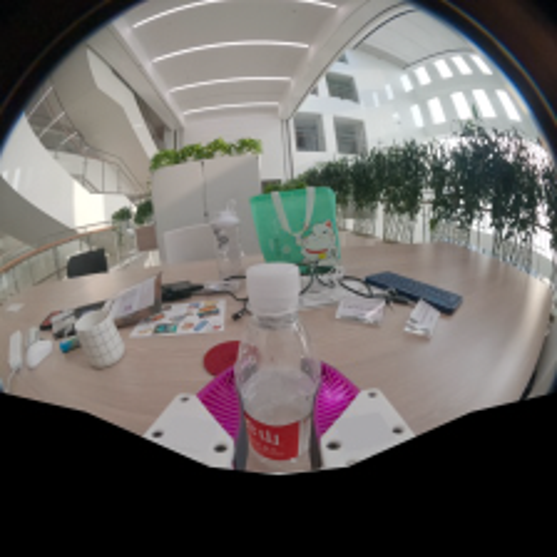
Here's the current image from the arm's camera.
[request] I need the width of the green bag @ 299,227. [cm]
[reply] 22.4 cm
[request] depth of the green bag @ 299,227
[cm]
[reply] 60.3 cm
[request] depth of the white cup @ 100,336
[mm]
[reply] 241 mm
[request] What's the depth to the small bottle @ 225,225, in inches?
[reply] 22.3 in
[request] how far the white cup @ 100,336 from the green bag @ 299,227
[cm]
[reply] 54.8 cm
